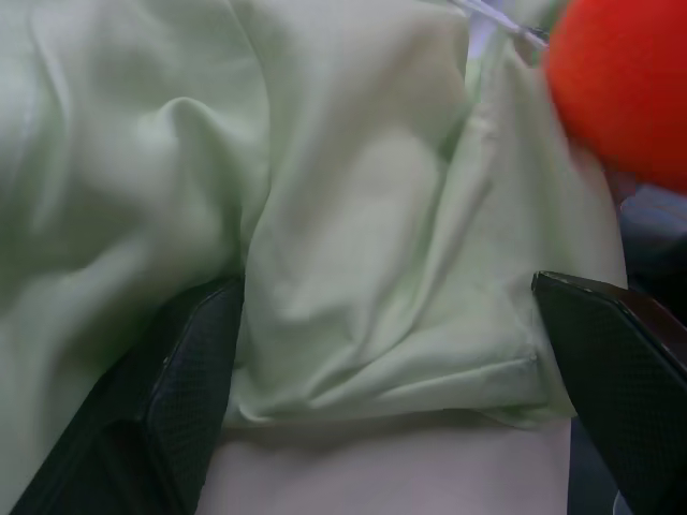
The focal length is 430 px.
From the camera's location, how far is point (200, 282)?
8.5cm

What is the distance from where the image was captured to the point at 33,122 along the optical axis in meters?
0.064

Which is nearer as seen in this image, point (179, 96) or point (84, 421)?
point (84, 421)

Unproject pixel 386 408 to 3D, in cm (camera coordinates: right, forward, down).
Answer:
(0.9, 8.6, 3.1)

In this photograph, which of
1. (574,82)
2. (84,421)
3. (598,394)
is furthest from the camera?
(574,82)

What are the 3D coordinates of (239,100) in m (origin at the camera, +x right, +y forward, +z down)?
(-0.021, 0.087, -0.033)

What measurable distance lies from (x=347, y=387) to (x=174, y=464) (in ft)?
0.112

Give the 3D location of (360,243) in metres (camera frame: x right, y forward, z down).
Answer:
(0.004, 0.090, -0.003)

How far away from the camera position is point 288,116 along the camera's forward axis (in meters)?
0.085

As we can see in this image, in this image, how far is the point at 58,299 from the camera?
0.224ft

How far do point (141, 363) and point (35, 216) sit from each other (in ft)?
0.093

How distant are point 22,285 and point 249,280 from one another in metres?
0.038

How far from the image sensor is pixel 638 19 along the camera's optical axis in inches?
3.23

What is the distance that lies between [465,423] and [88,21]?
0.368 ft

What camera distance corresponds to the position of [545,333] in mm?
98

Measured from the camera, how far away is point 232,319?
3.41 inches

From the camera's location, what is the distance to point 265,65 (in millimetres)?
87

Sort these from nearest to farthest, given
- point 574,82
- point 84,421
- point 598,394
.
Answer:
point 84,421
point 598,394
point 574,82

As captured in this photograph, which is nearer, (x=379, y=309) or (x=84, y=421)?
(x=84, y=421)

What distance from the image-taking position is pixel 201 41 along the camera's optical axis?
0.086m

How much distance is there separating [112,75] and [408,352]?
0.077 m

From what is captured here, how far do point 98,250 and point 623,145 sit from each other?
0.380 feet

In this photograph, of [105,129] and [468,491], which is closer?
[105,129]
